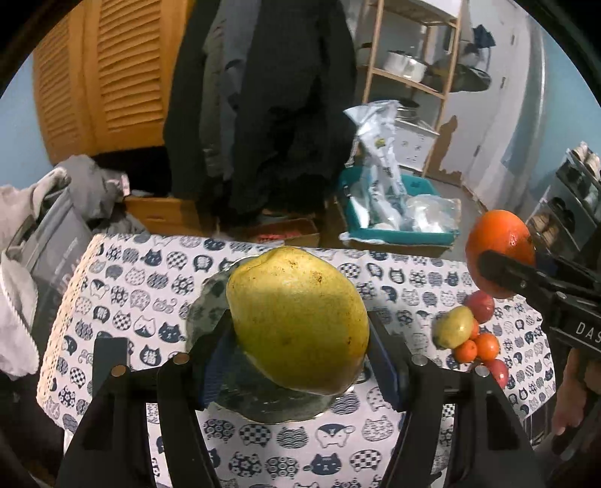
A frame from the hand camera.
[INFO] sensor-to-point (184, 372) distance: 6.6 centimeters
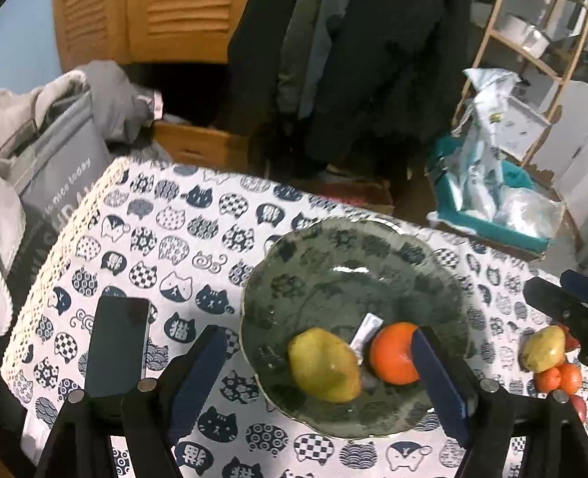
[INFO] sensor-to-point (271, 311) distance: 30.8 centimeters
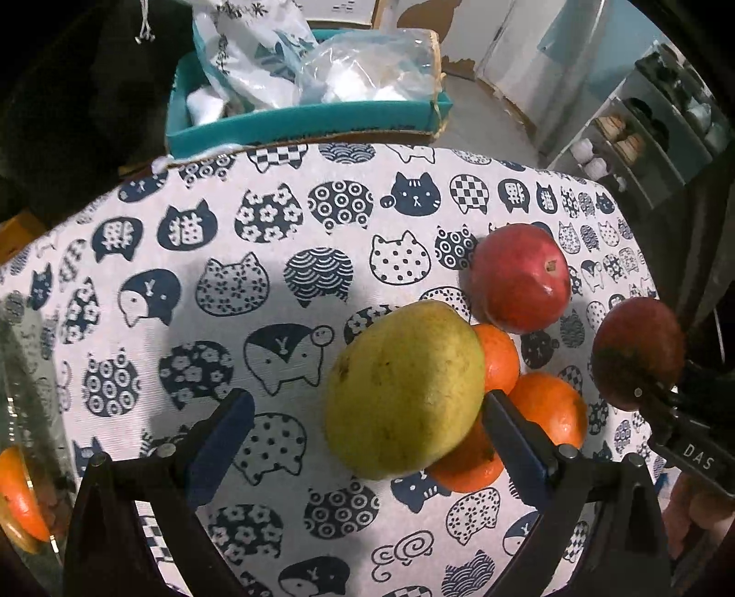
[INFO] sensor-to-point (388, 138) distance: 31.0 centimeters
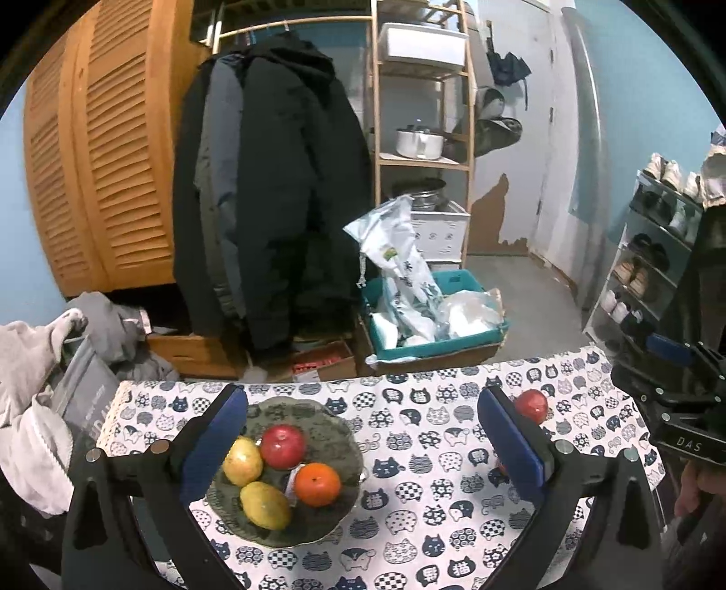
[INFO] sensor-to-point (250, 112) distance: 42.9 centimeters
